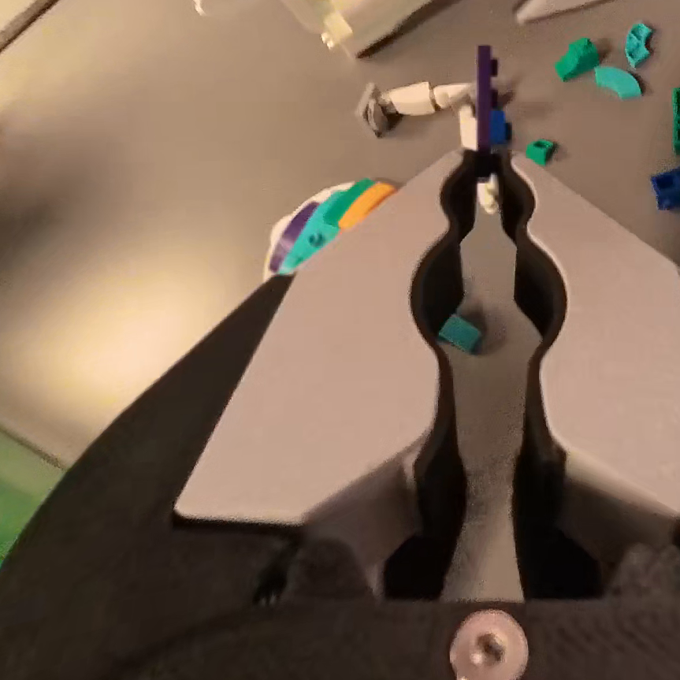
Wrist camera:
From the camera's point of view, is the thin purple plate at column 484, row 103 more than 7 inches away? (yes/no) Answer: no
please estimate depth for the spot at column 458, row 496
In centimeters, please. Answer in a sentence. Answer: The distance from the camera to the spot at column 458, row 496 is 19.3 centimeters.
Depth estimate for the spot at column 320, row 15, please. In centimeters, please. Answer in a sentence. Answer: The spot at column 320, row 15 appears at a camera distance of 26.1 centimeters.
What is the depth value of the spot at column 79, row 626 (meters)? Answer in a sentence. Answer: The spot at column 79, row 626 sits 0.068 meters from the camera.
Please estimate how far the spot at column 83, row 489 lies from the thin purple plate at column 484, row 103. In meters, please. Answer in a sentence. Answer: The estimated distance from the thin purple plate at column 484, row 103 to the spot at column 83, row 489 is 0.108 meters.
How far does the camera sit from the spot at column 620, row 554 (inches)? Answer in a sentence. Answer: The z-distance from the camera to the spot at column 620, row 554 is 2.8 inches.
